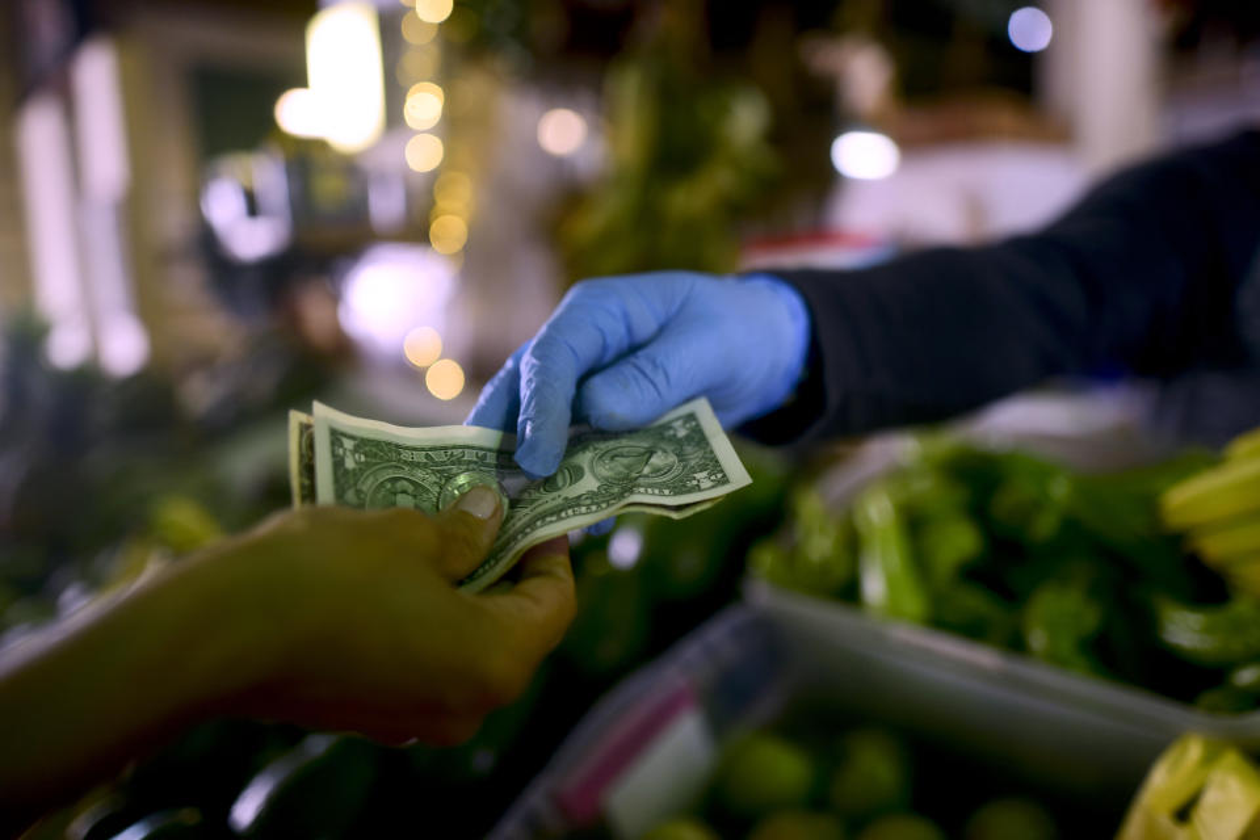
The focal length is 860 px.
Please identify which of the blue latex glove and the one dollar bill at (486, 457) is nearest the camera. Answer: the one dollar bill
Along whichever side is longest, how long is the one dollar bill at (486, 457)? Answer: 5.6 in
